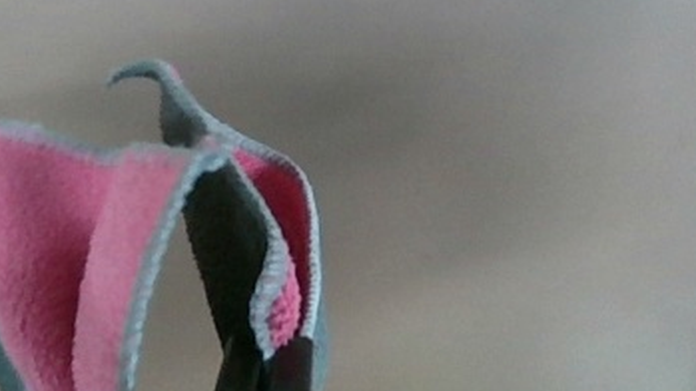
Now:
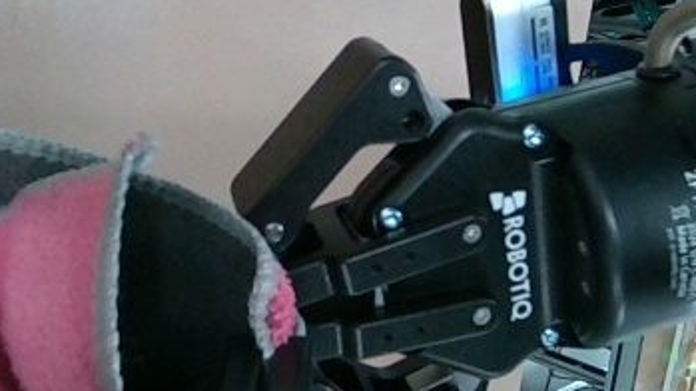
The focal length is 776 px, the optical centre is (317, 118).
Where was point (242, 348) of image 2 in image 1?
on the gripper
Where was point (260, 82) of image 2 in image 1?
out of view
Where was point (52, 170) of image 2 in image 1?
moved
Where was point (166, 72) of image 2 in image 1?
out of view
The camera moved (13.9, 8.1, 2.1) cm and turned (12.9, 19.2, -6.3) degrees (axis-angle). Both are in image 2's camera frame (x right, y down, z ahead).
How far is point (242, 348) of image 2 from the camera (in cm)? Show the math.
Same point in image 1: it moves with the camera, so can't triangulate
Depth by eye ≈ 15.2 cm
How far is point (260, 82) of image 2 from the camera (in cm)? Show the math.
Same point in image 1: out of view, so can't triangulate
Depth by eye ≈ 70.8 cm
